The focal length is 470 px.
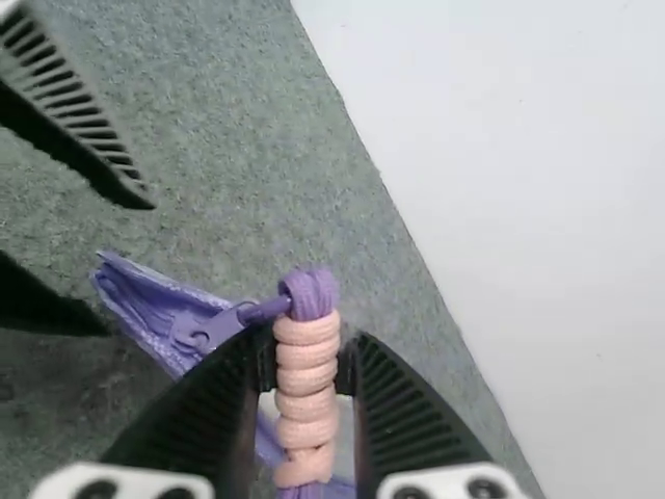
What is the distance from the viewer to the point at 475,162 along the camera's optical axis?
0.510 meters

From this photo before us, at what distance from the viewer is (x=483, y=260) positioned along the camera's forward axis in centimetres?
53.0

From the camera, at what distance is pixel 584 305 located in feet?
1.564

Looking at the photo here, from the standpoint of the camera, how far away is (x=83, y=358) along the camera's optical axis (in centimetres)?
27.9

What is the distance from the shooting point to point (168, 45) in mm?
431

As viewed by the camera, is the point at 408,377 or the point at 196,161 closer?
the point at 408,377

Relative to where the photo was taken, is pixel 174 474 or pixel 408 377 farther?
pixel 408 377

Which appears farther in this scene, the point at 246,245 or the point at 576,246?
the point at 576,246

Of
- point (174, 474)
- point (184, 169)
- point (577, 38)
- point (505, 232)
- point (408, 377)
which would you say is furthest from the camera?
point (505, 232)

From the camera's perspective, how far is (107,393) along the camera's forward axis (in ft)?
0.917

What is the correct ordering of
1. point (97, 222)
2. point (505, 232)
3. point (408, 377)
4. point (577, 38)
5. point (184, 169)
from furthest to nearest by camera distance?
point (505, 232), point (577, 38), point (184, 169), point (97, 222), point (408, 377)

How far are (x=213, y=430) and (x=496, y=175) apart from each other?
46.9cm

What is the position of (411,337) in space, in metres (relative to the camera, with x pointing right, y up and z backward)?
(0.073, -0.092, -0.496)

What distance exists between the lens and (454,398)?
0.501 m

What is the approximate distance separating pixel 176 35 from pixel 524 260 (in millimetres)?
415

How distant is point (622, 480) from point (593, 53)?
431 millimetres

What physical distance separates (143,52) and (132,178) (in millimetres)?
322

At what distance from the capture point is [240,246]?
39.1cm

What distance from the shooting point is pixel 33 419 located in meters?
0.250

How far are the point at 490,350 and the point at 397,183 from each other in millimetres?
227

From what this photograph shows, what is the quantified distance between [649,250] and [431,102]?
0.263m

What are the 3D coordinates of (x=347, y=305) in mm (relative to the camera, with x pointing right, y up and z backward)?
(5, -53, -449)

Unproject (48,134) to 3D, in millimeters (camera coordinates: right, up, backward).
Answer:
(-80, 32, -128)
